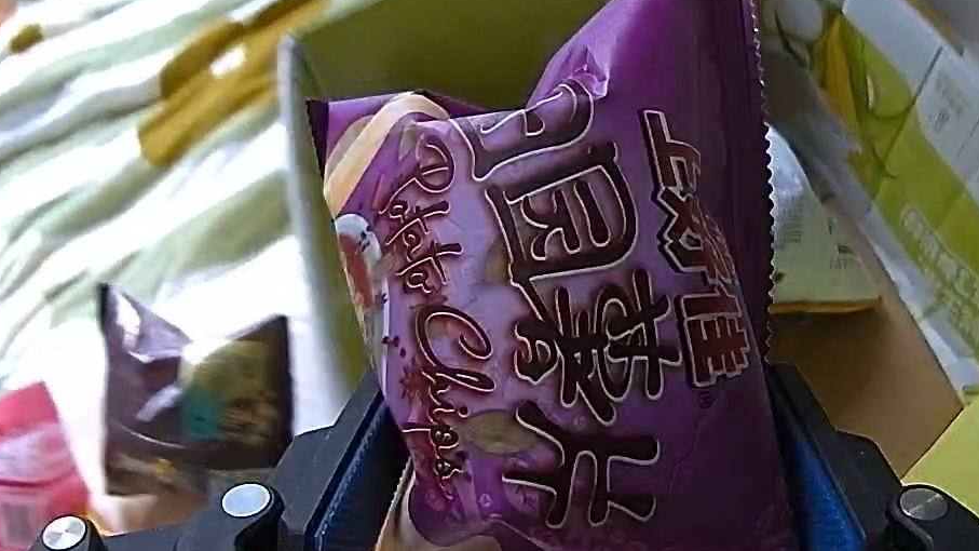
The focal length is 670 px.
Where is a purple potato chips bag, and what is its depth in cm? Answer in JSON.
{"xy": [567, 321], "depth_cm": 8.6}
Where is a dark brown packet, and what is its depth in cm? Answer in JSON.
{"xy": [194, 395], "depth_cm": 23.8}
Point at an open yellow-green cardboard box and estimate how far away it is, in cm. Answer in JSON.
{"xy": [966, 148], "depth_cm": 24.0}
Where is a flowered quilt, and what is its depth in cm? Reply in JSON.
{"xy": [49, 106], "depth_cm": 69.6}
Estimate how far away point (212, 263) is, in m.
0.572
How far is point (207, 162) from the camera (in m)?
0.632
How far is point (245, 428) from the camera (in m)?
0.249
